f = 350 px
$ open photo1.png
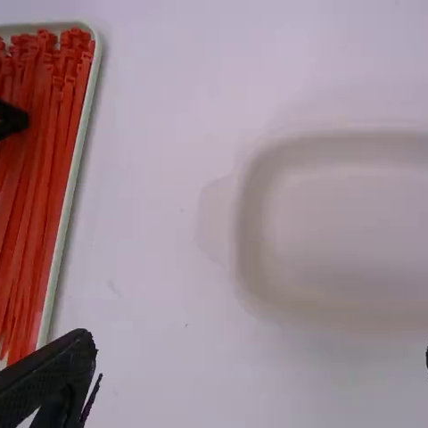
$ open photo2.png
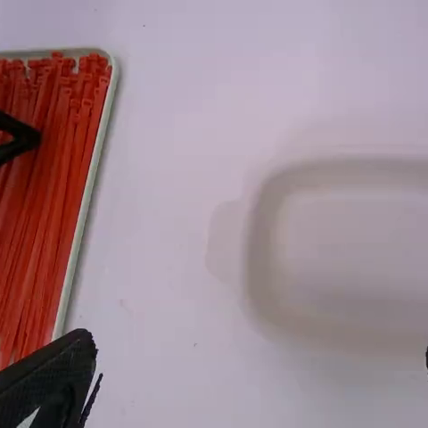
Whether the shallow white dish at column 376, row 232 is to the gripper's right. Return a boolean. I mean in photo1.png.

true

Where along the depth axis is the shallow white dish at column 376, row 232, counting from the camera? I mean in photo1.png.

0.268 meters

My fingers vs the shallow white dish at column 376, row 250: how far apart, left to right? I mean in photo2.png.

right by 0.089 meters

